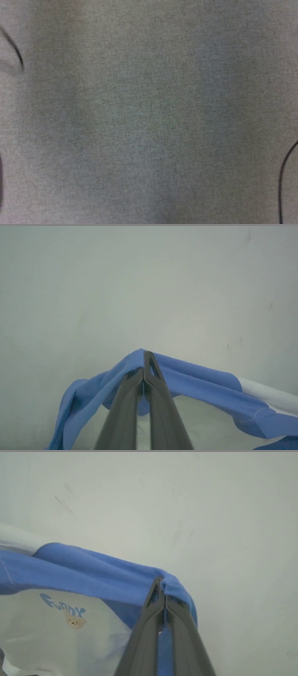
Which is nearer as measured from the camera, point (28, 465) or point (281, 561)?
point (281, 561)

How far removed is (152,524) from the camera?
21.0 centimetres

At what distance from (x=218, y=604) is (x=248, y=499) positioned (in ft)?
0.502

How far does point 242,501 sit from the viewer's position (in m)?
0.172

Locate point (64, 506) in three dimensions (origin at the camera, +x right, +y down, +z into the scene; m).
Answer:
(-0.110, -0.074, 0.225)

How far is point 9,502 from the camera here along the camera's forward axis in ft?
0.792

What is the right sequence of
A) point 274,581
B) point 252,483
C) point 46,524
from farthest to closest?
point 46,524 > point 274,581 > point 252,483

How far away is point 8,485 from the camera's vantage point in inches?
9.00

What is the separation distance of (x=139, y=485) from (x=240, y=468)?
119 millimetres

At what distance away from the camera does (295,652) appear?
0.859 feet

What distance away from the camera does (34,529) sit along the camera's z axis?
0.255m

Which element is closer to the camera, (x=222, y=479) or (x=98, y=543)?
(x=222, y=479)

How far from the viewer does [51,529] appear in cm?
24.8

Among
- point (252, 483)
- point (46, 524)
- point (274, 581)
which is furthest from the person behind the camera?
point (46, 524)

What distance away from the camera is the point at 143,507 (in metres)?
0.202

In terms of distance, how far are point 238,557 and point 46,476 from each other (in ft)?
0.848

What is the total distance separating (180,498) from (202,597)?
146 mm

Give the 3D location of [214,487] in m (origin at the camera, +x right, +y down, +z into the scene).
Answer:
(0.072, -0.084, 0.175)

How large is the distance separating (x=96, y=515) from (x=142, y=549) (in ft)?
0.239

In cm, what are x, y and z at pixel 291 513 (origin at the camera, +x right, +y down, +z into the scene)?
(15.6, -5.5, 16.5)

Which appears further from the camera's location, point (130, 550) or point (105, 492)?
point (130, 550)

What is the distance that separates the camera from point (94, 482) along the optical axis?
0.661 feet

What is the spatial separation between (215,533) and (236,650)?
22.8cm
